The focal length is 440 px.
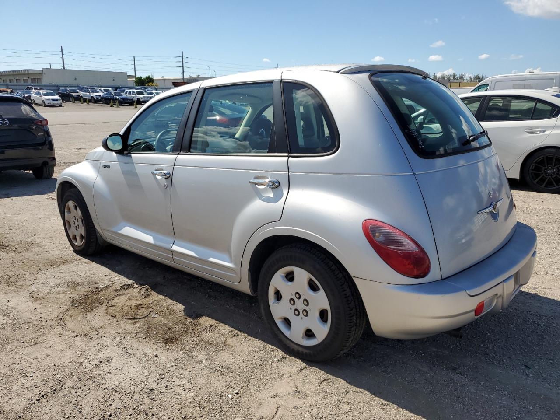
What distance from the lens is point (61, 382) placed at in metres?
2.75

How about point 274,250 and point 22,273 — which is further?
point 22,273

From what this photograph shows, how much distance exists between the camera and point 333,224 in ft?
8.17

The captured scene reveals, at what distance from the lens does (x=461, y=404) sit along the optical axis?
8.06ft

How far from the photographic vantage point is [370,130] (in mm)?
2537

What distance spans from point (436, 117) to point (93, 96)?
52411 mm

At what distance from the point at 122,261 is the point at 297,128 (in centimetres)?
277

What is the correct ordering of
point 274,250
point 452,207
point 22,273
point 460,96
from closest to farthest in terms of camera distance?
point 452,207, point 274,250, point 22,273, point 460,96

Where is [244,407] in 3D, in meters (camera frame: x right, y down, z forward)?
(-0.20, 1.11, 2.49)

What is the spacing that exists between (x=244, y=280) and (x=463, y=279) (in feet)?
4.71

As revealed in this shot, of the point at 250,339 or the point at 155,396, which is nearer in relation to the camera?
the point at 155,396

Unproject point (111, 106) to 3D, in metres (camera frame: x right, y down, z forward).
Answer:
(-16.77, -10.32, 44.22)

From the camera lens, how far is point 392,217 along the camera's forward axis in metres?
2.38

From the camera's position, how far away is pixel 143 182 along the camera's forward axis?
3770mm

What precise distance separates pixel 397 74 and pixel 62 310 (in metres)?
3.20

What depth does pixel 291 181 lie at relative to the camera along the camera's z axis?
277 centimetres

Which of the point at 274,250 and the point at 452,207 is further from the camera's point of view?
the point at 274,250

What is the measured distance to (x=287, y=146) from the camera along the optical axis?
287 centimetres

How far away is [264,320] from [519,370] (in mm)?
1635

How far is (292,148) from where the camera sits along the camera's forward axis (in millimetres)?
2838

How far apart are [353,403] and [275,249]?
1067mm

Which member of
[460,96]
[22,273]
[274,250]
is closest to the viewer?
[274,250]

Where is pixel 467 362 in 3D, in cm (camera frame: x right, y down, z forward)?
(120, 98, 284)
